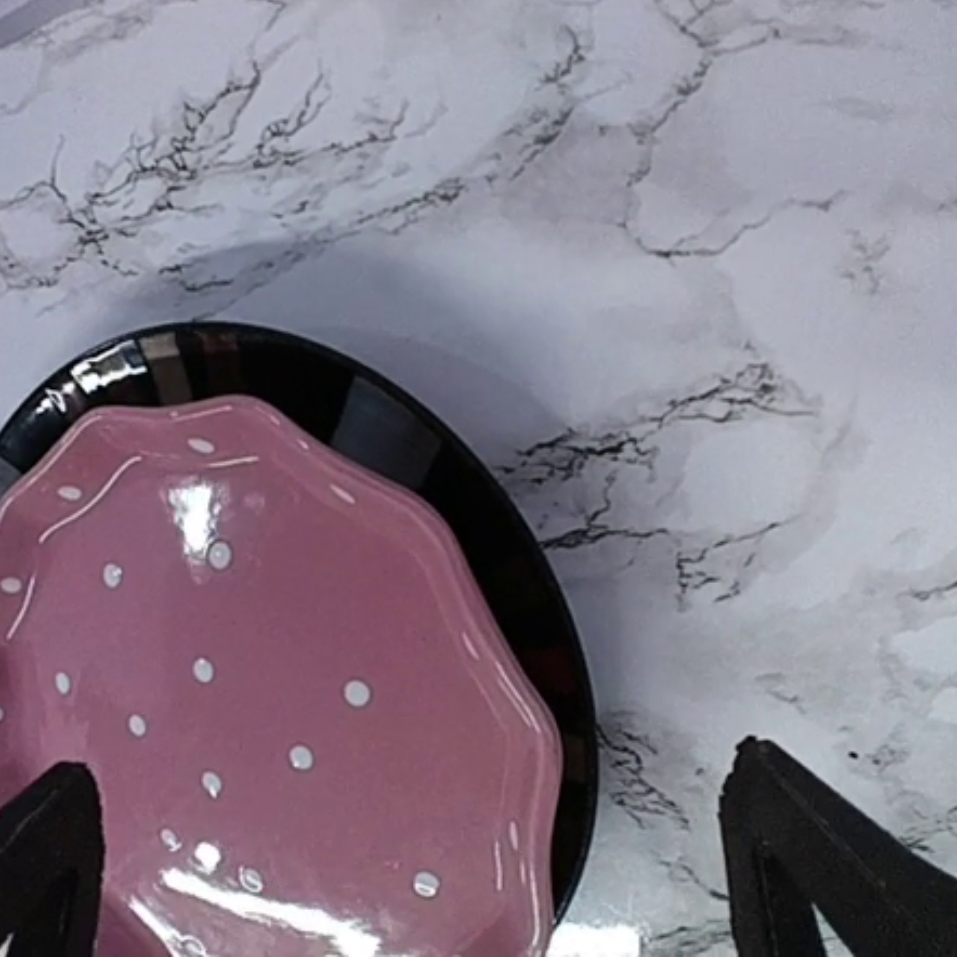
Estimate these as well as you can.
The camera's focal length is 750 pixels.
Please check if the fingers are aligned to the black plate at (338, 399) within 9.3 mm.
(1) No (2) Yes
(1)
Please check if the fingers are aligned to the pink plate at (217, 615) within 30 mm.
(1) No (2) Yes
(1)
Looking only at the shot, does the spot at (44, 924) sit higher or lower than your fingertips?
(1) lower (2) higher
(1)
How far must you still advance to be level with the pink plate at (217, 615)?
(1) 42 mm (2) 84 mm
(2)
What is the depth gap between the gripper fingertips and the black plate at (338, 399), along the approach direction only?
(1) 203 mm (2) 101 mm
(2)
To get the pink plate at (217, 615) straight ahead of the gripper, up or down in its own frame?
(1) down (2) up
(1)
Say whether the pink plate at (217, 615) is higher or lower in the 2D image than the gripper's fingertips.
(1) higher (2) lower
(1)
